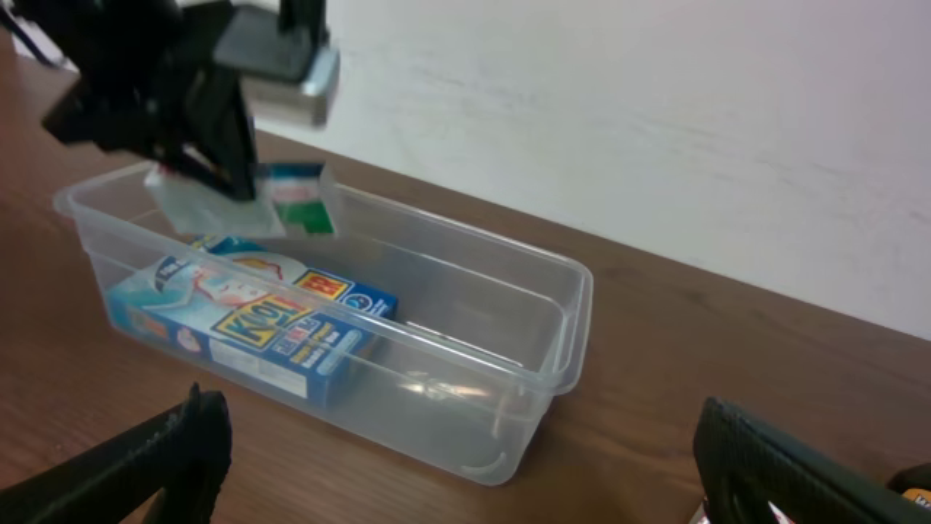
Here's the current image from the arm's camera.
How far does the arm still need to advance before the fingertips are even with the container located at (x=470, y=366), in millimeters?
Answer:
The container located at (x=470, y=366) is 112mm ahead.
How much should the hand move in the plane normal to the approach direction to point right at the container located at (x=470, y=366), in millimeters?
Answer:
You'd move 4mm right and 68mm down.
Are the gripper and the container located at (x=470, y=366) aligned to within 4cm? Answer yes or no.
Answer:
no
